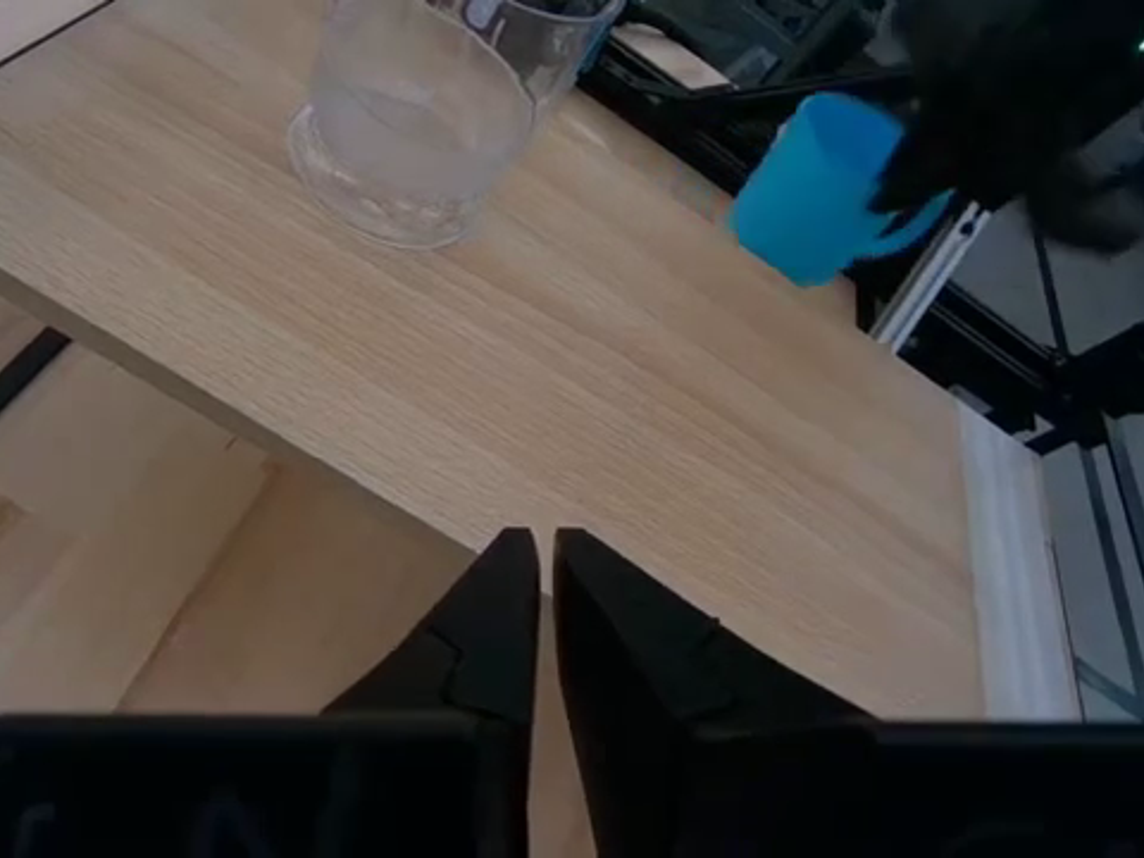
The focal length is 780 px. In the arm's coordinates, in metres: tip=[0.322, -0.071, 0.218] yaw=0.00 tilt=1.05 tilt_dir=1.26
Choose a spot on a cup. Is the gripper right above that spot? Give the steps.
Cup: pixel (442, 72)
Going straight down, the gripper lands at: (358, 713)
Error right in the image ≈ -0.012 m, ignoring height (the point only appears right of the landing spot because of the viewpoint)
Error up in the image ≈ 0.150 m
Image right, in the arm's axes = (cos(yaw), sin(yaw)) = (cos(0.00), sin(0.00)) = (1.000, 0.000)
Image up, in the arm's axes = (-sin(yaw), cos(yaw)) = (0.000, 1.000)
Move = error right × image right + error up × image up = -0.012 × (1.000, 0.000) + 0.150 × (0.000, 1.000) = (-0.012, 0.150) m
Goal = tip + move = (0.322, -0.071) + (-0.012, 0.150) = (0.310, 0.079) m
Distance to move = √((-0.012)² + 0.150²) = 0.150 m
Lined up (within 0.02 m)? 0.150 ≥ 0.02, so no
